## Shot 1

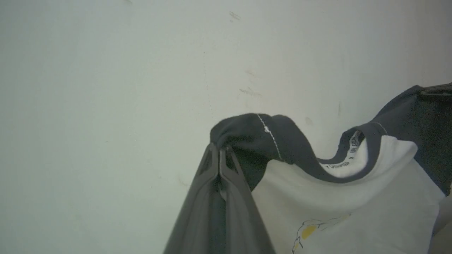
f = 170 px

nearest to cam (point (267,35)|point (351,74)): point (267,35)
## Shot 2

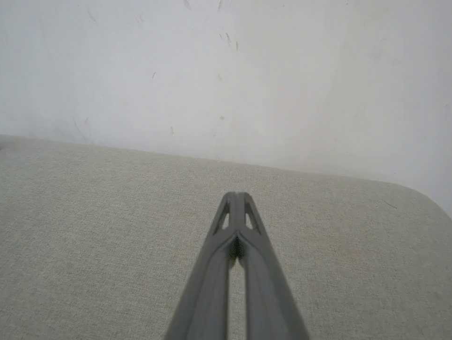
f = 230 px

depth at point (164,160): 44.4 cm
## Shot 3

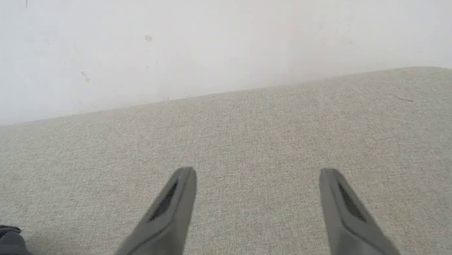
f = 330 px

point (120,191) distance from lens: 30.0 cm
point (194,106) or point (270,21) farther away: point (270,21)
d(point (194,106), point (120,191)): 15.0 cm
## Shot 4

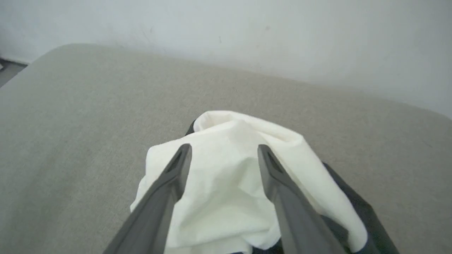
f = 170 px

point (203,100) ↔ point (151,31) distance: 36.5 cm
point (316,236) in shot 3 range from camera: 23.0 cm
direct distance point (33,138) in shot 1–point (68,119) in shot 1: 4.0 cm
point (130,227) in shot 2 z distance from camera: 28.6 cm
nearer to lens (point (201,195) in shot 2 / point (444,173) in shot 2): point (201,195) in shot 2
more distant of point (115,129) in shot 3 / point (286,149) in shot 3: point (115,129) in shot 3
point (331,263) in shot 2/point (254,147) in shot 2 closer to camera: point (331,263) in shot 2
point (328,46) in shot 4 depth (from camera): 38.7 cm
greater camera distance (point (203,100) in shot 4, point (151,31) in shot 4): point (151,31) in shot 4
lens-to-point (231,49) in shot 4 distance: 48.3 cm
